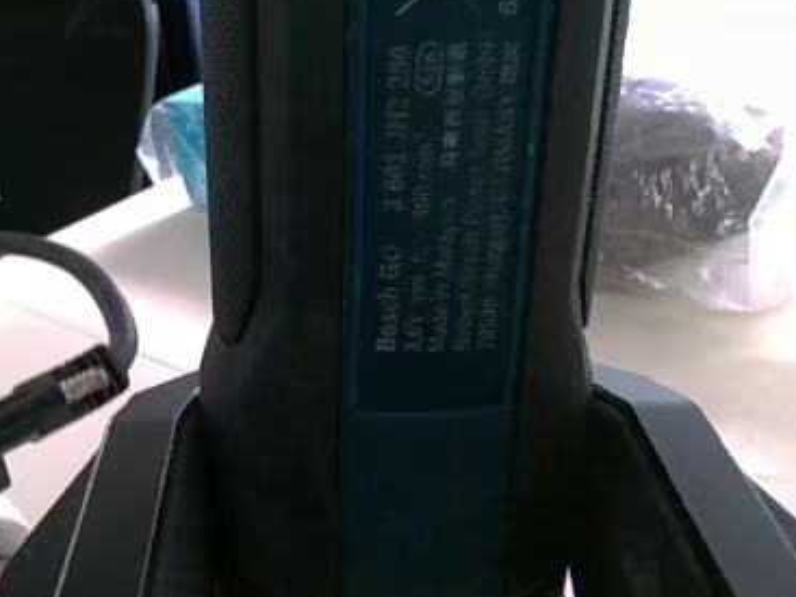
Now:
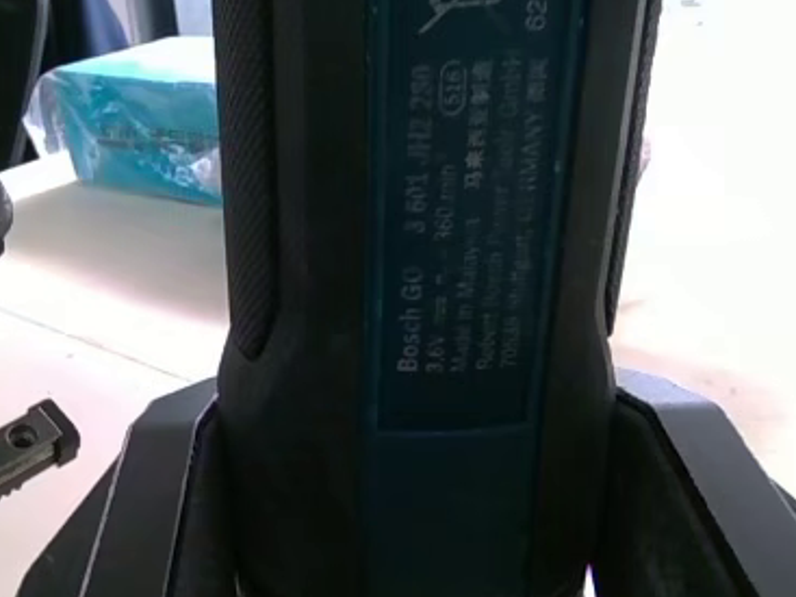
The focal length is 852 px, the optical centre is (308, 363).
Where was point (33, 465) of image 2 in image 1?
hidden
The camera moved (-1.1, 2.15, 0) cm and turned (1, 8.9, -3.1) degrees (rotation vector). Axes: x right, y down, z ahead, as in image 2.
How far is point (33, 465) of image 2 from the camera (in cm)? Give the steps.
In image 1: hidden, so can't triangulate
Depth by eye ~ 18.1 cm
